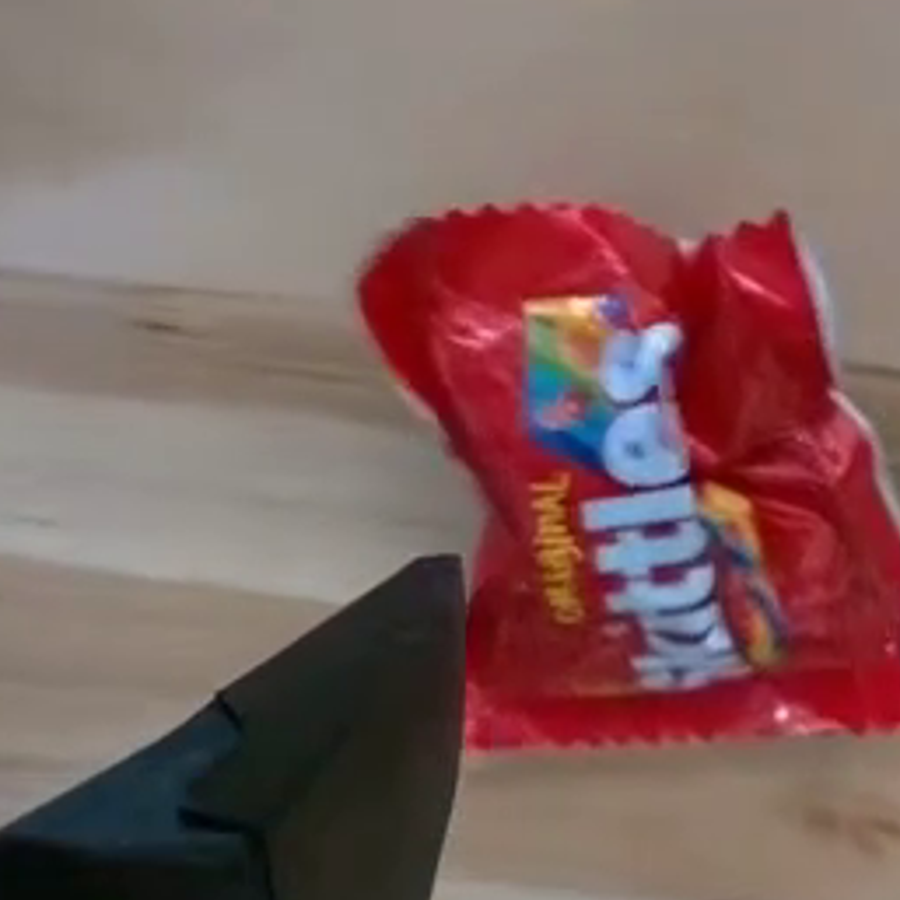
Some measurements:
- Tell me how wide the red candy is. I need it in mm. Answer in JSON.
- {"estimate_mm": 46}
- How far back from the lens is the red candy (mm)? Answer in JSON.
- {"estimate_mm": 131}
